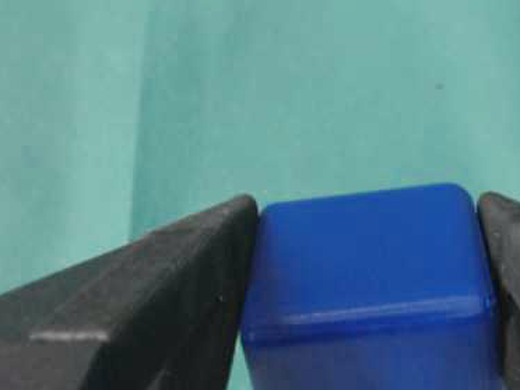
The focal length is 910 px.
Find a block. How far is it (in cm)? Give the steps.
Pixel: (371, 313)
Endpoints: (245, 355), (496, 326)
Apparent size = √((496 − 245)² + (355 − 326)²) = 253 px
Real size ≈ 3.7 cm
Distance = focal length × real size ÷ apparent size = 910 × 3.7 ÷ 253 = 13.3 cm
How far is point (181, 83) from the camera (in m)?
0.347
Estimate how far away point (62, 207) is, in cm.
33.1
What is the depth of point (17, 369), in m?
0.082
